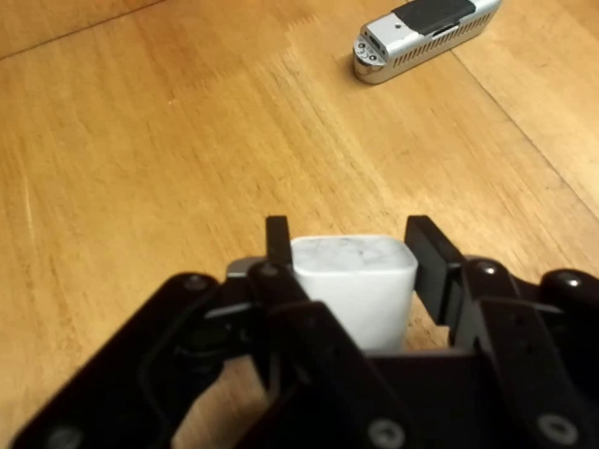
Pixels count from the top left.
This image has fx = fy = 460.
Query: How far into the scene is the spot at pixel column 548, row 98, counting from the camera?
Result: 24.9 centimetres, roughly.
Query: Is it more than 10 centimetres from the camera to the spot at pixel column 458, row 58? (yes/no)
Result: yes
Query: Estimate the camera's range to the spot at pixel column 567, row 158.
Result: Around 23.4 centimetres.
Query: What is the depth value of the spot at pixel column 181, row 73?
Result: 25.4 centimetres.
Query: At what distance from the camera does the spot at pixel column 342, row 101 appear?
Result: It's about 24.7 centimetres away.
